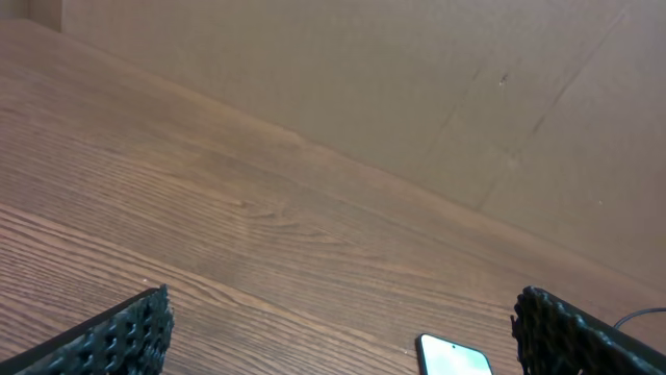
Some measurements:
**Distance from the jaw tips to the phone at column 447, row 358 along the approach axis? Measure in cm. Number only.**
13.8

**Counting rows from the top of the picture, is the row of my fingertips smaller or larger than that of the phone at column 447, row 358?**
smaller

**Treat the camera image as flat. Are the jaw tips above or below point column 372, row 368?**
above

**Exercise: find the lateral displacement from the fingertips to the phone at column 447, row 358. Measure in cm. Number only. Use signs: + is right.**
+10.5

